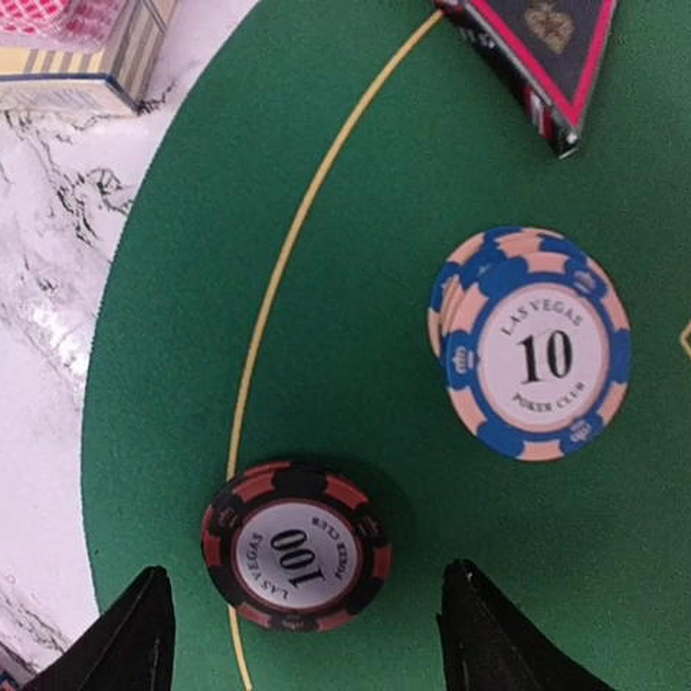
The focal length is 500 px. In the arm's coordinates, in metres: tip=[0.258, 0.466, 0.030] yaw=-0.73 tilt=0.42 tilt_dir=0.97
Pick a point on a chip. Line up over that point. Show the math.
Chip: pixel (297, 550)
Going straight down, the gripper lands at: (310, 583)
Error right in the picture ~ -0.002 m
Error up in the picture ~ 0.007 m
Picture right, in the arm's axes = (cos(yaw), sin(yaw)) = (cos(-0.73), sin(-0.73)) = (0.745, -0.667)
Picture up, in the arm's axes = (-sin(yaw), cos(yaw)) = (0.667, 0.745)
Move = error right * picture right + error up * picture up = -0.002 * (0.745, -0.667) + 0.007 * (0.667, 0.745) = (0.003, 0.007) m
Goal = tip + move = (0.258, 0.466) + (0.003, 0.007) = (0.261, 0.473) m
Distance to move = sqrt(0.003**2 + 0.007**2) = 0.008 m
Lined up before moving (within 0.02 m)? 0.008 < 0.02, so yes
